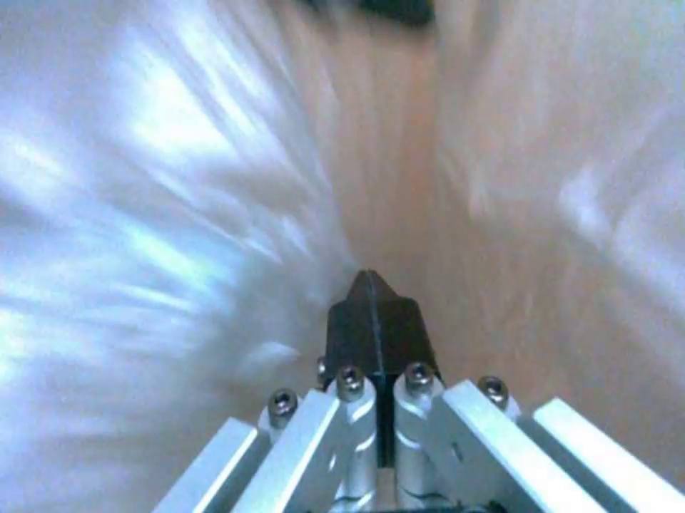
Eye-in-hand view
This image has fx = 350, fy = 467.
* **depth to the spot at (x=658, y=328):** 20.3 cm
* **the spot at (x=667, y=340) camera range:** 20.4 cm
* **depth reading for the spot at (x=662, y=358):** 20.3 cm
* **the spot at (x=653, y=297) distance from lens:** 20.3 cm
* **est. distance the spot at (x=667, y=211) to the spot at (x=660, y=177):** 1.6 cm
* **camera depth of the spot at (x=667, y=211):** 20.7 cm
* **distance from camera to the spot at (x=660, y=177):** 20.8 cm
